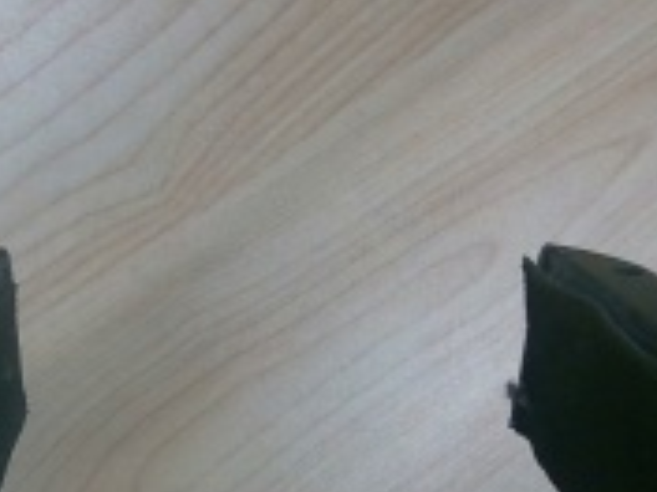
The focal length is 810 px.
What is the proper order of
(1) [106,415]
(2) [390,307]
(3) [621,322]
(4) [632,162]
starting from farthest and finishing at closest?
(4) [632,162] → (2) [390,307] → (1) [106,415] → (3) [621,322]

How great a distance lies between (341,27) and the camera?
20.2 cm

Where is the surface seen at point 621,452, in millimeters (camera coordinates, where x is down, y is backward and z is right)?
(22, -90, 31)

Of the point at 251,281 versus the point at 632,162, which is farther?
the point at 632,162

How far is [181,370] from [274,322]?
0.024 meters

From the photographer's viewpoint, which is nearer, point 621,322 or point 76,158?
point 621,322

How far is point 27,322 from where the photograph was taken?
173mm

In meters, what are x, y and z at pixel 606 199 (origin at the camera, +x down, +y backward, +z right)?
(-0.011, -0.212, 0.067)

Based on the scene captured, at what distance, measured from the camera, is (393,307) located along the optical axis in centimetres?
19.4

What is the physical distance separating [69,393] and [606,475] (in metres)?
0.119

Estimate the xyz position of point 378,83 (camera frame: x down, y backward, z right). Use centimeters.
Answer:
(-3.9, -20.3, 1.1)

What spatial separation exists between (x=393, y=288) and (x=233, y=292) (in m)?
0.038

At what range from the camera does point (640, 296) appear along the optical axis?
0.096 metres

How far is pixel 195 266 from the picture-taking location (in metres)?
0.184

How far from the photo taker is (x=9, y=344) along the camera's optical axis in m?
0.098

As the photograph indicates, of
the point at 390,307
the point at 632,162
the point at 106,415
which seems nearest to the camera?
the point at 106,415

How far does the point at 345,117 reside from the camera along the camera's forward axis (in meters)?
0.199

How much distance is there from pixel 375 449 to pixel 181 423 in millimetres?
45

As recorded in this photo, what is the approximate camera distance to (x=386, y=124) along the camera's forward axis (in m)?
0.201

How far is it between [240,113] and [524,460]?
0.106m

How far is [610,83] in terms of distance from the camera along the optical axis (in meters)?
0.218

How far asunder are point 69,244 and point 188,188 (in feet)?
0.099
